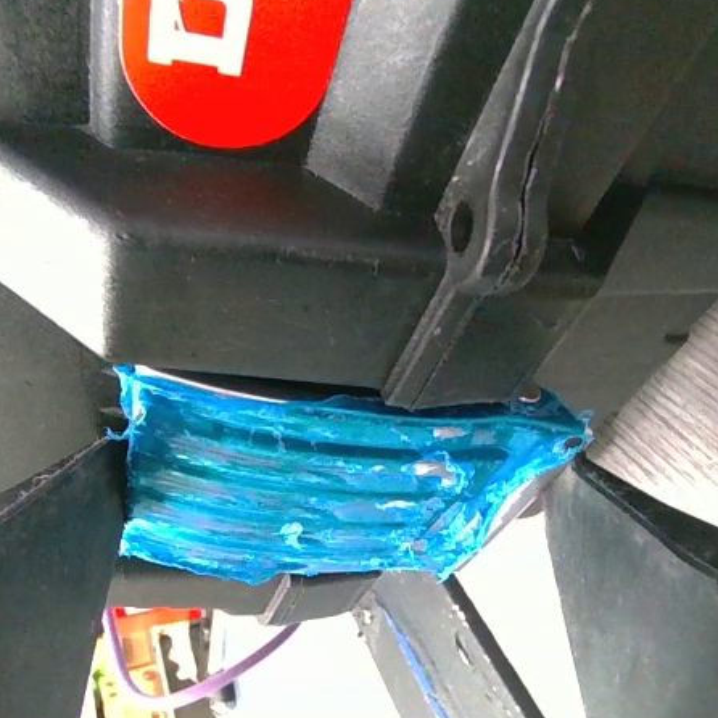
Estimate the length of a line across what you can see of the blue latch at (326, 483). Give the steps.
Actual size ~ 7.9 cm
Endpoints: (126, 471), (532, 497)
Size in the image = sqrt((532 - 126)**2 + (497 - 471)**2) = 407 px
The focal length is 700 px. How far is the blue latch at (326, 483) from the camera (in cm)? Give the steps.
Depth = focal length * actual size / size in the image = 700 * 7.9 / 407 = 13.6 cm
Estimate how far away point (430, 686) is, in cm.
35.5
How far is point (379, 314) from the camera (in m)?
0.104
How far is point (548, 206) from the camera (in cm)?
10.0
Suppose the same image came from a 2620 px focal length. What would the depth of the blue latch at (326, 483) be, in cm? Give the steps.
Depth = focal length * actual size / size in the image = 2620 * 7.9 / 407 = 50.9 cm
